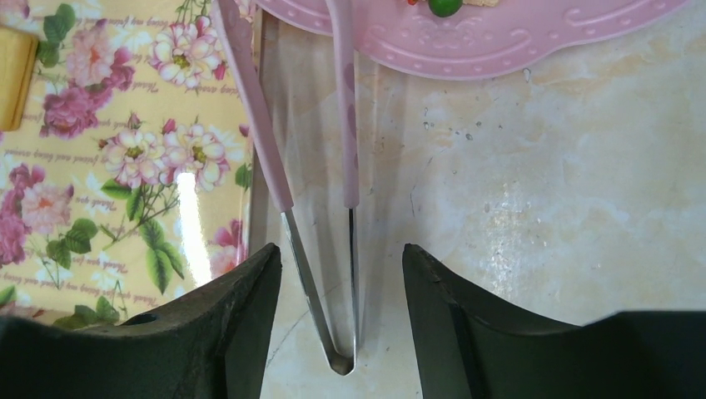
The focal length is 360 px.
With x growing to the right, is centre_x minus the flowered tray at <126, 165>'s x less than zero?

no

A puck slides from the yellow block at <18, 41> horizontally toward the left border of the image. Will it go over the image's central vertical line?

no

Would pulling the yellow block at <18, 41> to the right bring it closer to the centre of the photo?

yes

